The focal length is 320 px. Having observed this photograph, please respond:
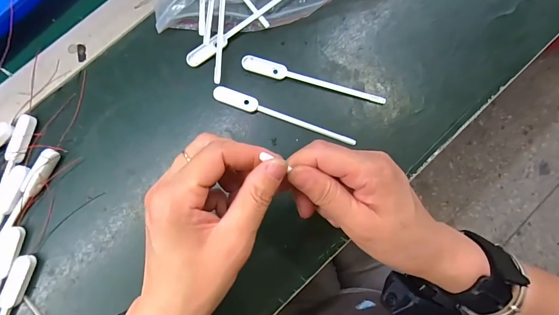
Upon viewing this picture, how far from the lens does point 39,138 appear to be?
1.002 feet

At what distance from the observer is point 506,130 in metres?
1.05

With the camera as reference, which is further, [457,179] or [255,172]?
[457,179]

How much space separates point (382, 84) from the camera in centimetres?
32.5

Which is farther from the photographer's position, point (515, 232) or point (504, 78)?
point (515, 232)

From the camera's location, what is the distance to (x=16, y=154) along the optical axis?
0.985ft

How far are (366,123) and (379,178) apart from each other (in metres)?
0.12

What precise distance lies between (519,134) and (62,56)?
1237 mm

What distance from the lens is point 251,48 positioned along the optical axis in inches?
12.80

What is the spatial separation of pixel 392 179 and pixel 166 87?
0.764 feet

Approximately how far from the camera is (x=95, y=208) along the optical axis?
1.003ft

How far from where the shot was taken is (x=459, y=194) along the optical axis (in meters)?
1.03

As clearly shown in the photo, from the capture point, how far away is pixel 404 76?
327 mm

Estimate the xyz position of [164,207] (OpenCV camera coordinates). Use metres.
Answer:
(-0.064, 0.028, 0.179)

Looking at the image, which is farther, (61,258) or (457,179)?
(457,179)

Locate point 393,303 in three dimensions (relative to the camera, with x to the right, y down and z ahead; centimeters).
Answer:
(9.4, 12.0, 26.6)

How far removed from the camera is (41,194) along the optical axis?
30.4 cm

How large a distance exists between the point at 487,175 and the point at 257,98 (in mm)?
991

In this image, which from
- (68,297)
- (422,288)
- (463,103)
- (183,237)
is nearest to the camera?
(183,237)

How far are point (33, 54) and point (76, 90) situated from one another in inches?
2.30

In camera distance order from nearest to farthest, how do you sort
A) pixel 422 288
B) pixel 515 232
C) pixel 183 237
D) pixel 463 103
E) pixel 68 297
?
pixel 183 237, pixel 422 288, pixel 68 297, pixel 463 103, pixel 515 232

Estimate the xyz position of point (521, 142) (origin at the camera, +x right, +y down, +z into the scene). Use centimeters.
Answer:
(78.5, -4.9, 104.8)

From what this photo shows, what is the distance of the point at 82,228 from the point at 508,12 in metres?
0.48
